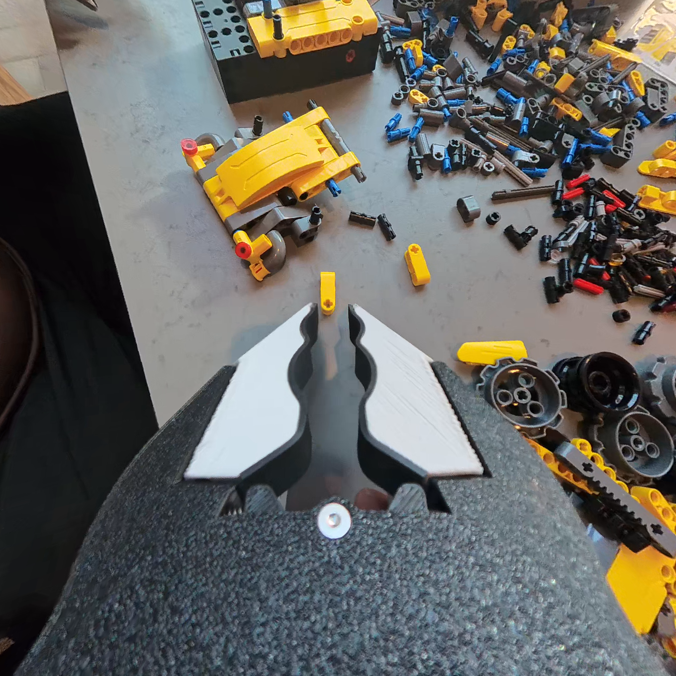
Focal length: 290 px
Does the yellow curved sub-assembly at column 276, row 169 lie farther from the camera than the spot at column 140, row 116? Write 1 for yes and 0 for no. 0
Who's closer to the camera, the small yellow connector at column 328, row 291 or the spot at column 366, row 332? the spot at column 366, row 332
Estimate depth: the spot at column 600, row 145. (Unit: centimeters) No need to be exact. around 20 cm
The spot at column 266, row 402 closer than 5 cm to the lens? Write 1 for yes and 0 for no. 0
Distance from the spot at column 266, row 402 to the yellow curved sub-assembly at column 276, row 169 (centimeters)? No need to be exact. around 12 cm
